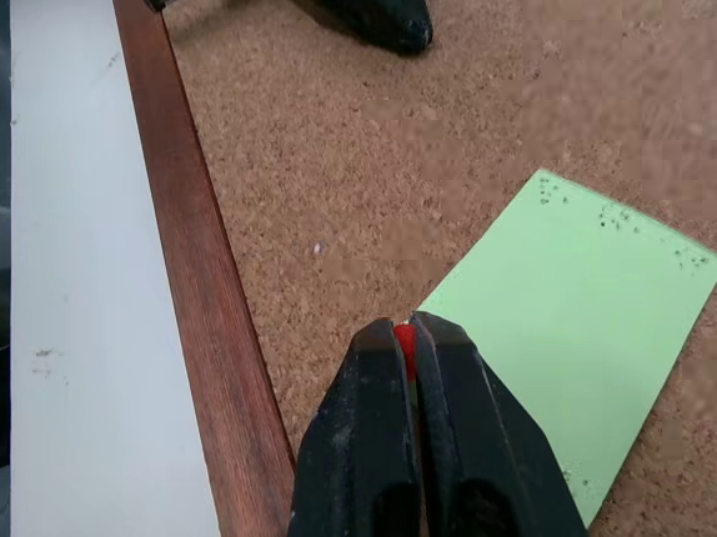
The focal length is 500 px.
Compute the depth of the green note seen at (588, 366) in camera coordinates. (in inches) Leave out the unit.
4.2
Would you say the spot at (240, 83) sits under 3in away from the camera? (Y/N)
N.
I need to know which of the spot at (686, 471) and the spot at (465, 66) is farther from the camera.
spot at (465, 66)
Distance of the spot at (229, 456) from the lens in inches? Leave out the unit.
4.1
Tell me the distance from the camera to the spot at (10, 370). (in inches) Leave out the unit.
5.4
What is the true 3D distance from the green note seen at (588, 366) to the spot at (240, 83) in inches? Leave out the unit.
5.6
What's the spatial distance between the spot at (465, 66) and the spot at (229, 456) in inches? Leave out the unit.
5.4
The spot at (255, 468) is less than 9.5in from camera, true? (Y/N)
Y.
